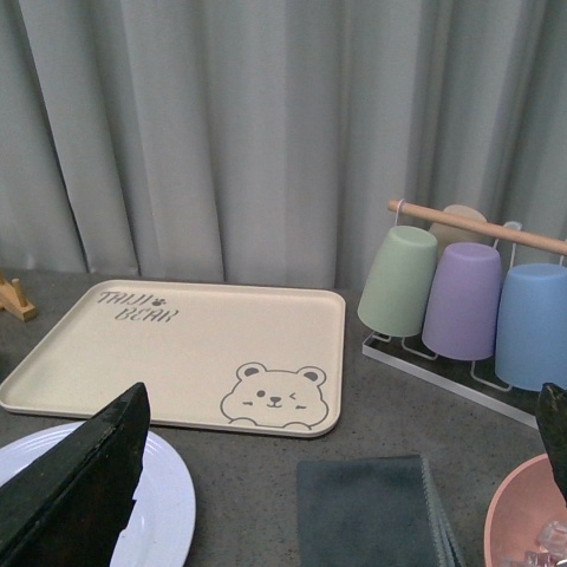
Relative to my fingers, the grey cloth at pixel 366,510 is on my right.
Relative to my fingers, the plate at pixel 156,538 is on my left.
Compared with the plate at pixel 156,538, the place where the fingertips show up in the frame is higher.
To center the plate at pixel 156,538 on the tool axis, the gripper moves 114mm left and 274mm down.
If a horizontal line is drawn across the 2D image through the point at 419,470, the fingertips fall above it.
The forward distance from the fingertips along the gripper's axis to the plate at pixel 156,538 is 138mm.
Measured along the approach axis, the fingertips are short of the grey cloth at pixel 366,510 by 166mm.
